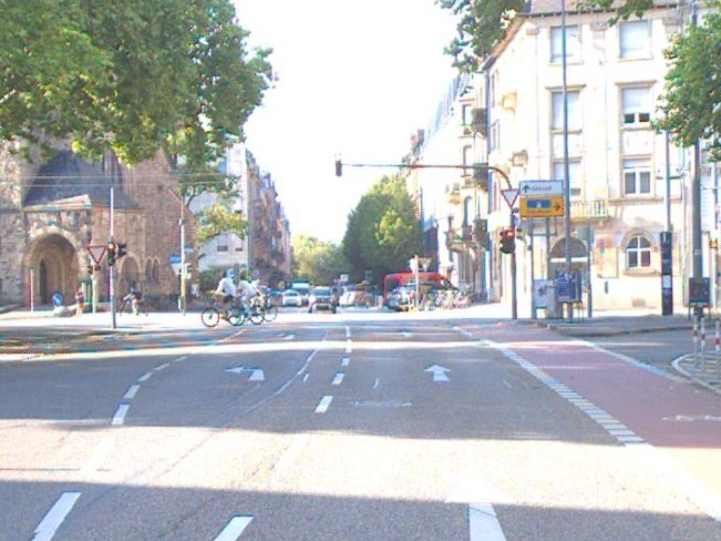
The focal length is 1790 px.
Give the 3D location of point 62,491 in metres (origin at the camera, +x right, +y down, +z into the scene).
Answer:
(-2.11, 1.50, 12.91)

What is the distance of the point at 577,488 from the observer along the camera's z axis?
12988 millimetres

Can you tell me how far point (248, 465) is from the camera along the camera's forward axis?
14549mm

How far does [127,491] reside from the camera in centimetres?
1291

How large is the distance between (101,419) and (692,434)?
627 centimetres

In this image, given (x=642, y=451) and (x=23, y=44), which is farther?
(x=23, y=44)

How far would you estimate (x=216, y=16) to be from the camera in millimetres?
65035

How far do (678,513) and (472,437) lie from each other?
223 inches

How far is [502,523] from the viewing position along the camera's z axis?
1114cm

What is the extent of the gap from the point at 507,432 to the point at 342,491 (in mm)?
4766

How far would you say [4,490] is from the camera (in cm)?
1303

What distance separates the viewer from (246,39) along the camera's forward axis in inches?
2621

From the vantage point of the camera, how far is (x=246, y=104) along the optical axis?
216 ft

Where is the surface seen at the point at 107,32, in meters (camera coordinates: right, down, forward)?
(-7.16, -6.45, 51.81)

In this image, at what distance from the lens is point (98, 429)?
59.3 ft

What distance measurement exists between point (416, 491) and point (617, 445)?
4124 millimetres

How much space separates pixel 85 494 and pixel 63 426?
589 centimetres

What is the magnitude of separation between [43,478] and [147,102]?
1896 inches

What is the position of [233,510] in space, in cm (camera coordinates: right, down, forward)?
(-83, 149, 1175)
